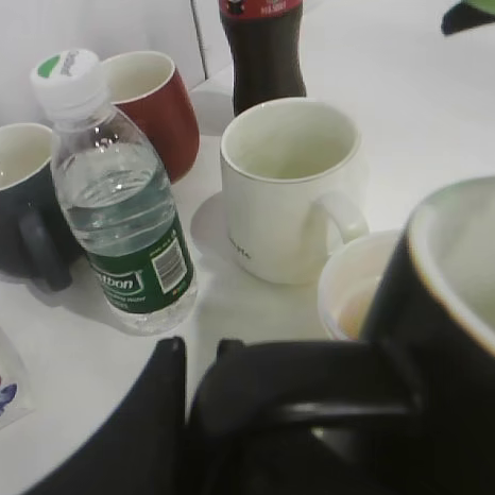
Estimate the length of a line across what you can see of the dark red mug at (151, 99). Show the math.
Real size ≈ 10.6 cm
Endpoints: (128, 52), (188, 171)
Apparent size = √((188 − 128)² + (171 − 52)²) = 133 px
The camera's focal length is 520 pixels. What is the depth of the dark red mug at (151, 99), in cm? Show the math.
Depth = focal length × real size / apparent size = 520 × 10.6 / 133 = 41.4 cm
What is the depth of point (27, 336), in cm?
34.9
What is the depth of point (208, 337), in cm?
32.2
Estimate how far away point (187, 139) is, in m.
0.42
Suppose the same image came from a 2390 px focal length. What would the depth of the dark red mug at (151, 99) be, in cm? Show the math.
Depth = focal length × real size / apparent size = 2390 × 10.6 / 133 = 190.5 cm
